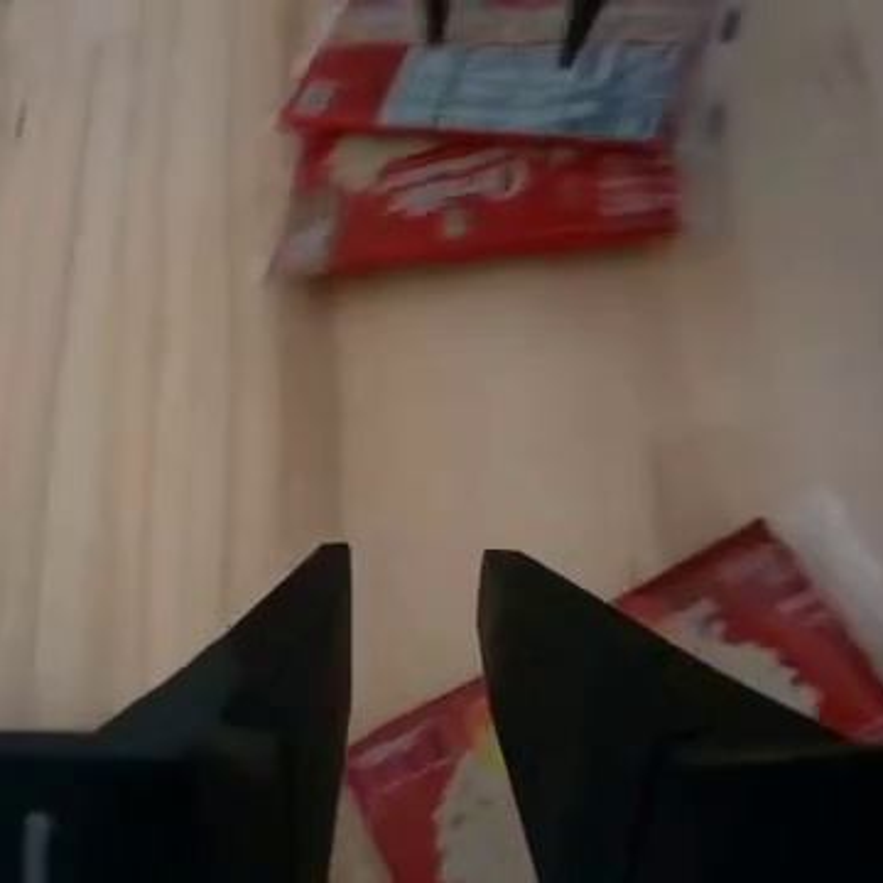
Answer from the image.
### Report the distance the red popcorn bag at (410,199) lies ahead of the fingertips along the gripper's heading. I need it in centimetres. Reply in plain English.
Around 23.3 cm to go.

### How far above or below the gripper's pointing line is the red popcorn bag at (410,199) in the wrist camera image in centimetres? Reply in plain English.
It's 4.1 cm up.

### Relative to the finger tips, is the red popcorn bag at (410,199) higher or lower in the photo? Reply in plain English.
In the photo, the red popcorn bag at (410,199) appears higher than the finger tips.

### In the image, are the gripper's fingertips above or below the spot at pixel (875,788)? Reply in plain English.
The gripper's fingertips appear above the spot at pixel (875,788) in the image.

